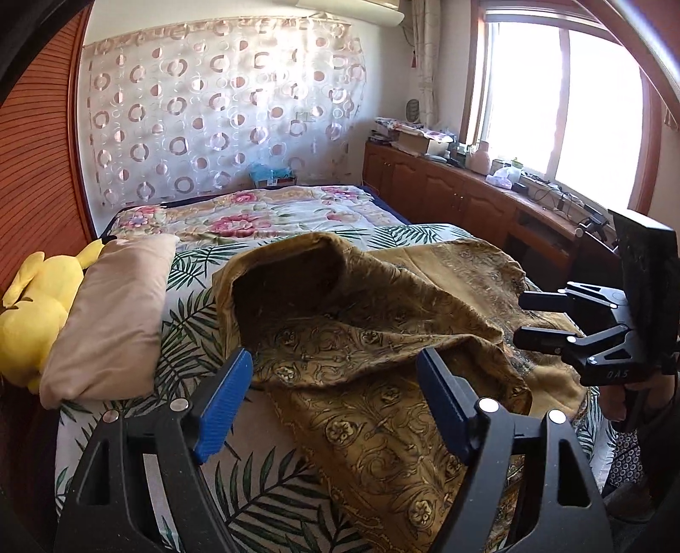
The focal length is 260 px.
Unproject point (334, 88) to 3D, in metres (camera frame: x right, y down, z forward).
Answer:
(0.010, -1.515, 1.596)

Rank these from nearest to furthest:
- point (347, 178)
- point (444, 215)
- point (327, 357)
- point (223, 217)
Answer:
point (327, 357)
point (223, 217)
point (444, 215)
point (347, 178)

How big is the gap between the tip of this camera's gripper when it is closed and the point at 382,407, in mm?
52

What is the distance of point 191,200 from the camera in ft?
3.851

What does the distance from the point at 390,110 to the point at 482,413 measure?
245.4cm

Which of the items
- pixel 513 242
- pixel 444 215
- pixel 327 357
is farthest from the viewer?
pixel 444 215

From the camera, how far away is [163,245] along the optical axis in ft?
0.927

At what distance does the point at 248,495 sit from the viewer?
0.399ft

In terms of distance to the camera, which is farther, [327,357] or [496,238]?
[496,238]

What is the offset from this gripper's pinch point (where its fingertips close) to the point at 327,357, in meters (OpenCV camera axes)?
(-0.004, 0.017, 0.055)

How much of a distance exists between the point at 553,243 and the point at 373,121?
66.91 inches

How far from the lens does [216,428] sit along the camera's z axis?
0.072 metres

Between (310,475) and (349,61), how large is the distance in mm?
2322

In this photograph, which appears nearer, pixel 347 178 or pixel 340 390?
pixel 340 390

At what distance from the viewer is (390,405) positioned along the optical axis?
0.487 ft

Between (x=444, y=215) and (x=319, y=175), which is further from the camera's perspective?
(x=319, y=175)

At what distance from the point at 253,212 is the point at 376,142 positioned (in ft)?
4.572

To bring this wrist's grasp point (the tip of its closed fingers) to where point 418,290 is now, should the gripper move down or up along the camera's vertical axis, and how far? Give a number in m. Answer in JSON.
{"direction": "up", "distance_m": 0.031}

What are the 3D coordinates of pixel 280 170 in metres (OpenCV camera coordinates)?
(-0.393, -0.855, 1.789)

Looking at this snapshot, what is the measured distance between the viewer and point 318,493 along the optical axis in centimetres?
13.0

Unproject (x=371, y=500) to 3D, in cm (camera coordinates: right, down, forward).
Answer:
(2.0, 11.1, 10.2)

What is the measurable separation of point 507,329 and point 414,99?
2296mm

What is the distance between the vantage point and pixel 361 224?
3.553 feet

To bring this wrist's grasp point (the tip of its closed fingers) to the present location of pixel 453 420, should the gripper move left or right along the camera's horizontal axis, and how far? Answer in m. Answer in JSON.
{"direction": "right", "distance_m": 0.039}

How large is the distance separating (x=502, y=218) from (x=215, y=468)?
4.883ft

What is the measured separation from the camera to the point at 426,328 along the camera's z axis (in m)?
0.238

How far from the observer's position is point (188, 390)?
0.178 m
